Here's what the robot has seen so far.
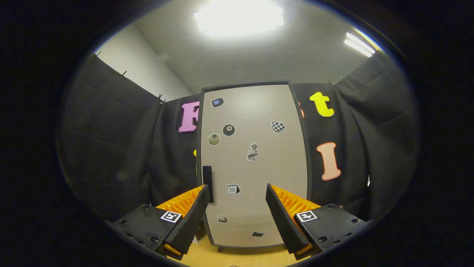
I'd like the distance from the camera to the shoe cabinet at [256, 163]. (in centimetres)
It's 36.2 cm away.

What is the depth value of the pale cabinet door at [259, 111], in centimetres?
I'd say 40.6 cm.

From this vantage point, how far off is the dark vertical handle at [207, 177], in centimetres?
I'd say 35.7 cm.

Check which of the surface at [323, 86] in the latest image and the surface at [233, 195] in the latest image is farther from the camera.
The surface at [323, 86] in the latest image is deeper.

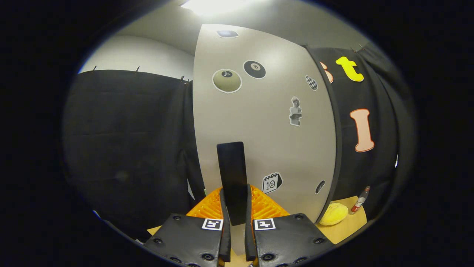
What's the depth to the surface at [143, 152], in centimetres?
67.4 cm or so.

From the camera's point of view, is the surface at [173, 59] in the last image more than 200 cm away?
Nope.

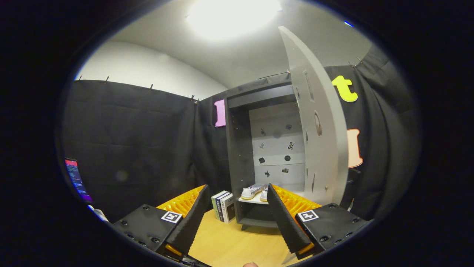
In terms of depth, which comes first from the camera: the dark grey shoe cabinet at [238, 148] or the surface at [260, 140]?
The dark grey shoe cabinet at [238, 148] sits closer.

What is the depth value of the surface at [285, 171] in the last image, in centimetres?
About 68.2 cm from the camera.

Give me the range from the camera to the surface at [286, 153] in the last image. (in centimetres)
The surface at [286, 153] in the last image sits about 69.5 cm away.

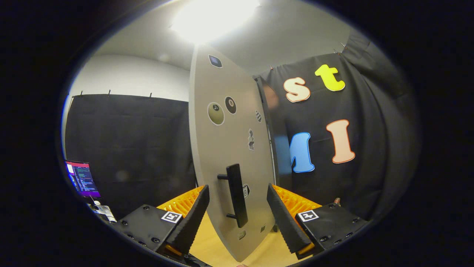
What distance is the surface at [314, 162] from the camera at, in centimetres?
62.3 cm.

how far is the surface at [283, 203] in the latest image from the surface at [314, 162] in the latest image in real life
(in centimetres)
Best guess: 67.0 cm.

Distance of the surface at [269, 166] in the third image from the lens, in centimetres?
Estimated at 73.1 cm.

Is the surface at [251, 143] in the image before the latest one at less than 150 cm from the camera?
Yep.

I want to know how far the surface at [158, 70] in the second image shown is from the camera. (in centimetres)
The camera is 87.9 cm from the surface at [158, 70] in the second image shown.

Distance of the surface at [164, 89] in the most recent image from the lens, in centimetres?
Somewhere near 120.7 cm.

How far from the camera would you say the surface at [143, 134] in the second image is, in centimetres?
Estimated at 69.3 cm.

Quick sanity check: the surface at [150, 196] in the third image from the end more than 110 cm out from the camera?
Nope.

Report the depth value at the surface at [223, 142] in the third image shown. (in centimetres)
That's 102.1 cm.

